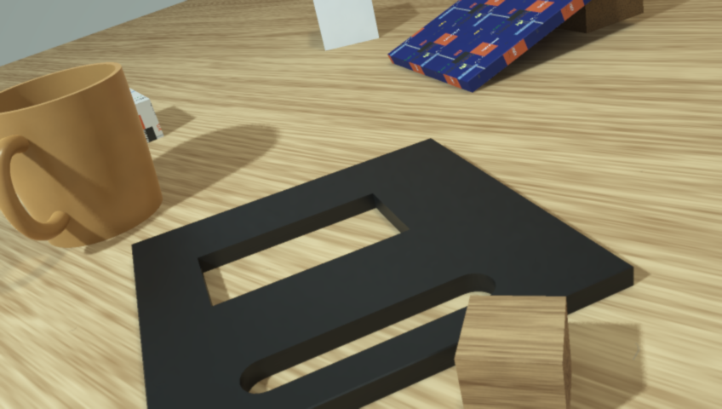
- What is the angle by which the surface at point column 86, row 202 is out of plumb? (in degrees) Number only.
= 5
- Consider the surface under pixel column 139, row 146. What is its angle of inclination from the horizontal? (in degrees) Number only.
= 86
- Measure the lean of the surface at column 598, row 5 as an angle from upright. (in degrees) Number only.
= 0
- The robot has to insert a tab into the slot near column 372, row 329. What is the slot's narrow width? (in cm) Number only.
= 1.8
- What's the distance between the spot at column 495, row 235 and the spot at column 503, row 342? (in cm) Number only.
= 9.7
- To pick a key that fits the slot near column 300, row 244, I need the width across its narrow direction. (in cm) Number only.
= 4.8
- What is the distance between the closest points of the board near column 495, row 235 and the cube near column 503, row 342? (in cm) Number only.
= 0.5
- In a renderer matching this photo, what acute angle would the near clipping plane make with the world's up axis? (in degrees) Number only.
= 27
